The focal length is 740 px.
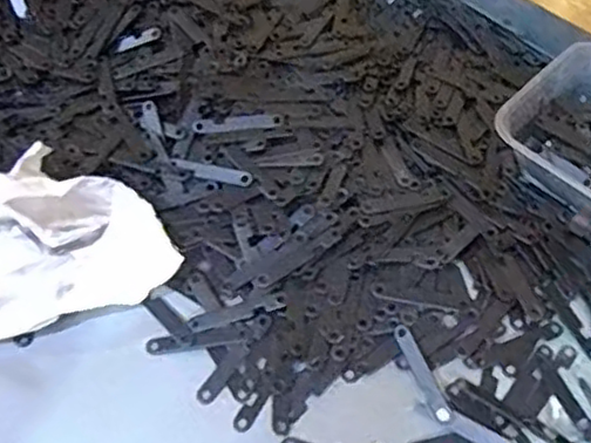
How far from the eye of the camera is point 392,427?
35.6 centimetres

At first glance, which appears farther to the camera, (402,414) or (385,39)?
(385,39)

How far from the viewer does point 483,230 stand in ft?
1.332

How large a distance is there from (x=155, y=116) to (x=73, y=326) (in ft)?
0.435

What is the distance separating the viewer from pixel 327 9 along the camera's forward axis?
49.5cm

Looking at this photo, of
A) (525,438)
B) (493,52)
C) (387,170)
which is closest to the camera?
(525,438)

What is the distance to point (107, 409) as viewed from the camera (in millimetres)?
367

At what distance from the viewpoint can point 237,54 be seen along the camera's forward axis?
1.535 feet

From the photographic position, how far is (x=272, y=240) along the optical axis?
404 millimetres

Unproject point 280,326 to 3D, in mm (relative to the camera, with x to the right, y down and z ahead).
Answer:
(-7, 53, 382)

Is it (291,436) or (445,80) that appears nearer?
(291,436)

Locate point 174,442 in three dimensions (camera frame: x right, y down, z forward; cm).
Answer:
(-5.5, 10.2, 35.9)

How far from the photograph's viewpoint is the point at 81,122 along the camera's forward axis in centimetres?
45.4

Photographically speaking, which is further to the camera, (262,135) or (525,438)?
(262,135)

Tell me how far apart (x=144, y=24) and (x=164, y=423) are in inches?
10.26

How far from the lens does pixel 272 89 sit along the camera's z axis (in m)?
0.451

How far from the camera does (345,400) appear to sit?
0.366 m

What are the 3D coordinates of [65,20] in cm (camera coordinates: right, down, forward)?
(-15.2, -13.4, 50.2)

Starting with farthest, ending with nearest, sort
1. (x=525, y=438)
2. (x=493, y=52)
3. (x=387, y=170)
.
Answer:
(x=493, y=52)
(x=387, y=170)
(x=525, y=438)

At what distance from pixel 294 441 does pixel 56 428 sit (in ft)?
0.360

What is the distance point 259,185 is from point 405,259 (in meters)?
0.091

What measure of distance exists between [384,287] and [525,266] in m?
0.079

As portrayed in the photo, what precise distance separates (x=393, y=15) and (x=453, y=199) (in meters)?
0.161
